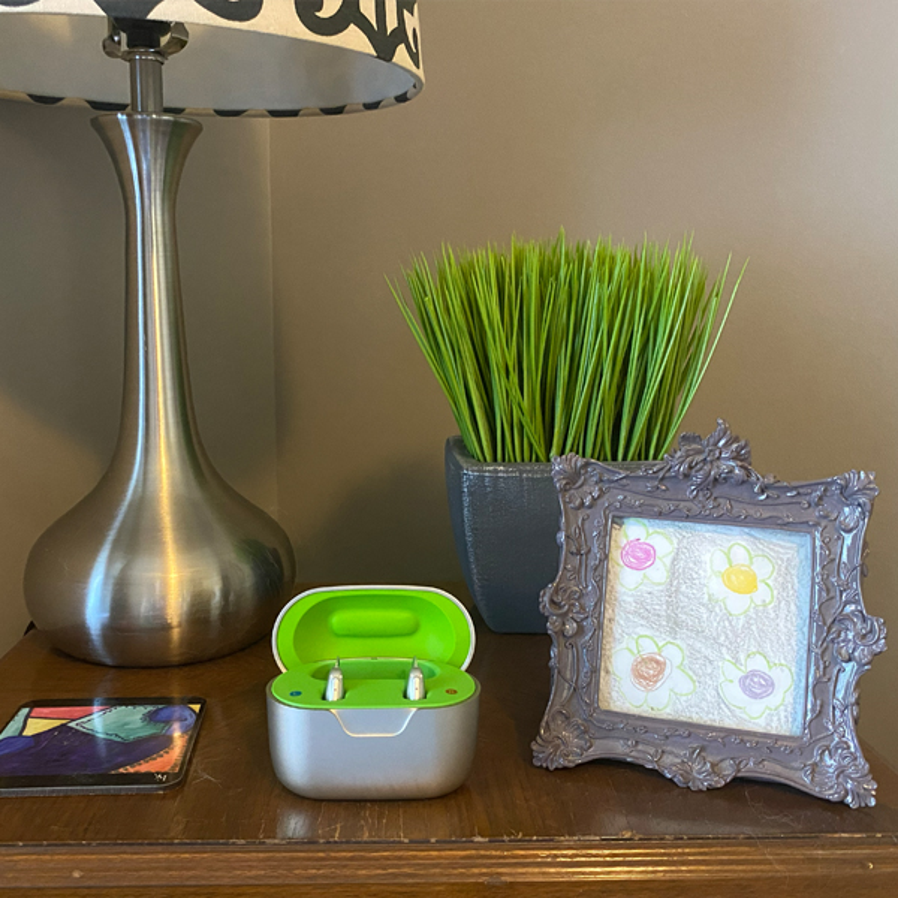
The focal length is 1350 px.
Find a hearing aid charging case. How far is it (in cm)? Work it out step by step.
Pixel: (373, 695)
Opposite edges: (352, 799), (392, 587)
Span in pixels = sqrt((392 - 352)^2 + (799 - 587)^2) = 216 px
Actual span: about 9.0 cm
Depth = focal length * actual span / span in pixels = 1350 * 9.0 / 216 = 56.2 cm
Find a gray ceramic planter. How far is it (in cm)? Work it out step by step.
Pixel: (503, 536)
Opposite edges: (460, 437), (524, 632)
Span in pixels = sqrt((524 - 460)^2 + (632 - 437)^2) = 205 px
Actual span: about 10.7 cm
Depth = focal length * actual span / span in pixels = 1350 * 10.7 / 205 = 70.5 cm
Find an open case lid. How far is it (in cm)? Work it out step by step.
Pixel: (373, 626)
Opposite edges: (274, 627), (473, 624)
Span in pixels = sqrt((473 - 274)^2 + (627 - 624)^2) = 199 px
Actual span: about 9.3 cm
Depth = focal length * actual span / span in pixels = 1350 * 9.3 / 199 = 63.1 cm
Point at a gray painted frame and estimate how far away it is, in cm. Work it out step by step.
Pixel: (829, 630)
Opposite edges: (572, 454), (853, 807)
Span in pixels = sqrt((853 - 572)^2 + (807 - 454)^2) = 451 px
Actual span: about 19.3 cm
Depth = focal length * actual span / span in pixels = 1350 * 19.3 / 451 = 57.8 cm
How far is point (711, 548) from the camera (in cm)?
58.8
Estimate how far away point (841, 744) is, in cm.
56.0
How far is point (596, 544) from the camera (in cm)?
59.8
